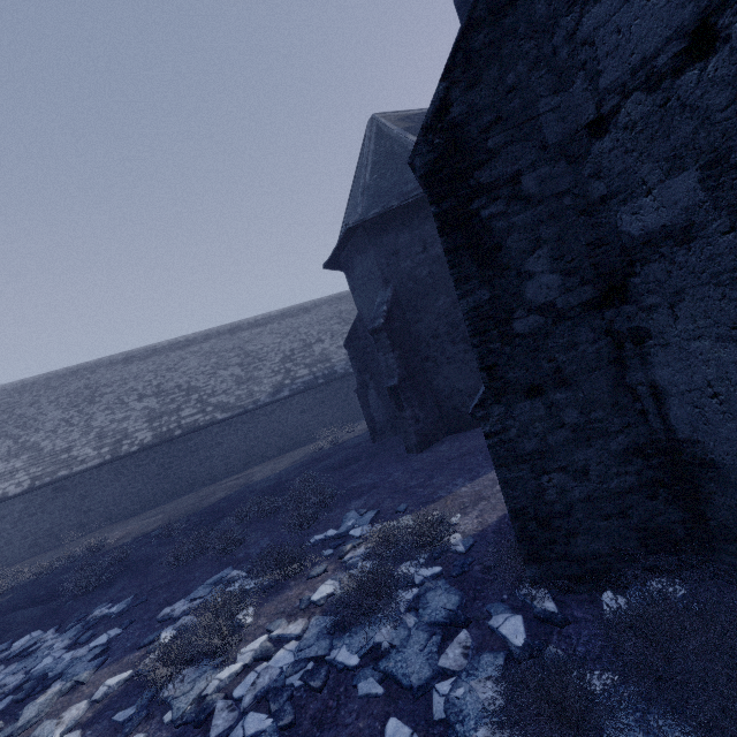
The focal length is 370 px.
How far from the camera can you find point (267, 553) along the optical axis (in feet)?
23.4

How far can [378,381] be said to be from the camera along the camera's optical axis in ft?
47.5

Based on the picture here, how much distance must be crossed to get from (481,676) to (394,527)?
2.79 meters

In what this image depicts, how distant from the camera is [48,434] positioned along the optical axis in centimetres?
1891

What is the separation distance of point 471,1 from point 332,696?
7058 mm

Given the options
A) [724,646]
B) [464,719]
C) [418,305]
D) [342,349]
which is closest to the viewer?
[724,646]

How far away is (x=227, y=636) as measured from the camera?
5238 millimetres

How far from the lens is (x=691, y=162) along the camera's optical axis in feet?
9.03

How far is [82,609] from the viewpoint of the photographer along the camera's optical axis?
8367 mm

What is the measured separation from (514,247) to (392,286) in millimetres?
8161

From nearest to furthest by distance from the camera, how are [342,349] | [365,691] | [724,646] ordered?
[724,646], [365,691], [342,349]

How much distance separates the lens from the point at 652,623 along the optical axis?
3.08 metres

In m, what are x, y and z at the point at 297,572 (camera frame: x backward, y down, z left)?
(-6.52, 3.62, 1.25)

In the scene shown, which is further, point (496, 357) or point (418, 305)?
point (418, 305)

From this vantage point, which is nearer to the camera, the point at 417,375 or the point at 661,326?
the point at 661,326

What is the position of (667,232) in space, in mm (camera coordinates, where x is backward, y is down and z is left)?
(-3023, -1120, -2452)

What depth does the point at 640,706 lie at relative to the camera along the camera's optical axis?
103 inches

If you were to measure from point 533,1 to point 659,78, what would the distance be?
149 cm

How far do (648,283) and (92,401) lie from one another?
995 inches

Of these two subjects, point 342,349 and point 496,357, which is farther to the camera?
point 342,349

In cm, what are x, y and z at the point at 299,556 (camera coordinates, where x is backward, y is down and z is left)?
(-666, 340, 124)

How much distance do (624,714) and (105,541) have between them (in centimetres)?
1599

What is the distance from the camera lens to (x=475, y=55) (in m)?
3.62
